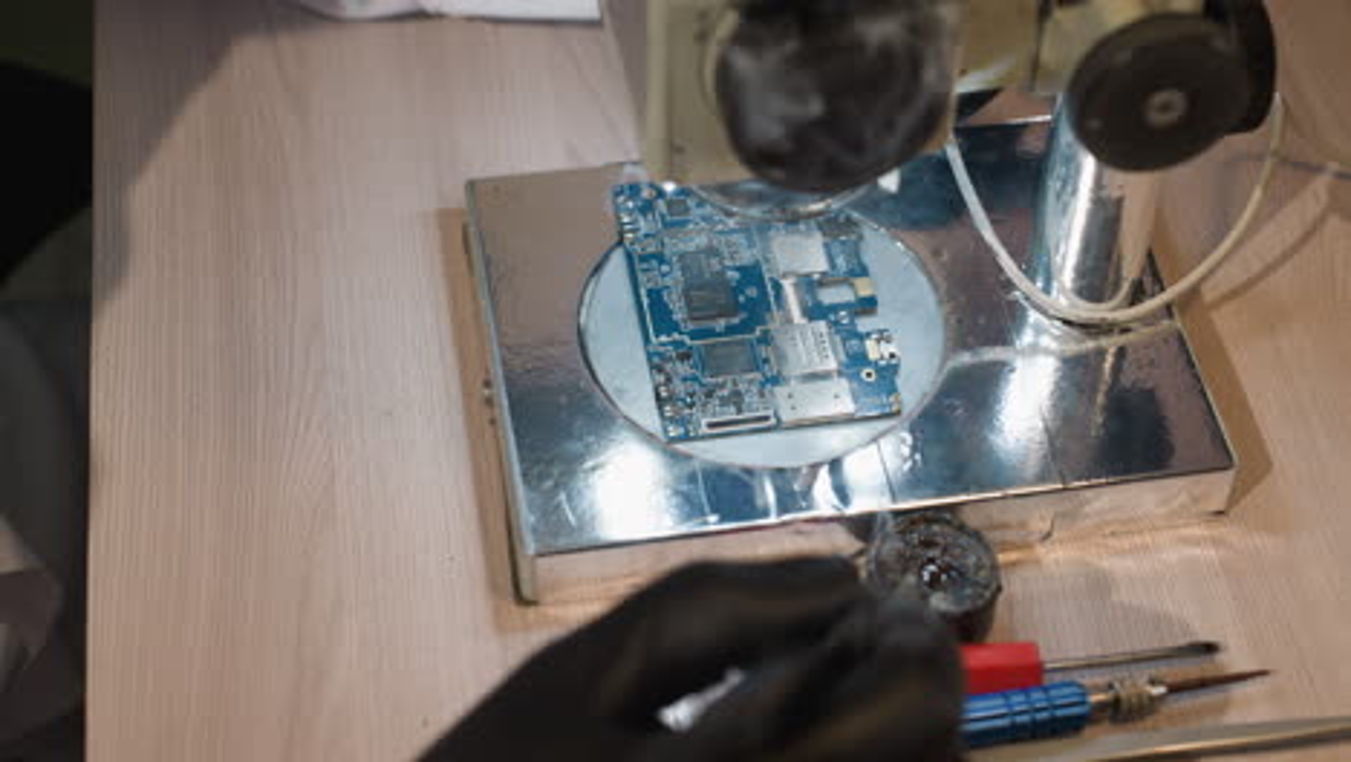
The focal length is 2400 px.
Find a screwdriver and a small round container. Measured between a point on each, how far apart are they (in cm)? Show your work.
Screwdriver: at (1072, 705), depth ≈ 58.7 cm
Small round container: at (936, 567), depth ≈ 60.8 cm
Offset in the image plane ≈ 4.5 cm
Depth offset = 60.8 - 58.7 = 2.1 cm
Distance = sqrt(offset in the image plane^2 + depth offset^2) = sqrt(4.5^2 + 2.1^2) = 5.0 cm
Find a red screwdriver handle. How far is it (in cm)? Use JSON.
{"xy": [1003, 668], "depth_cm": 59.2}
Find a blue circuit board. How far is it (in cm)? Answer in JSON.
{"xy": [751, 316], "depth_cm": 63.9}
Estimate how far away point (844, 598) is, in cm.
51.5
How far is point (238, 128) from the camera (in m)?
0.710
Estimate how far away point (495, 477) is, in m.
0.640
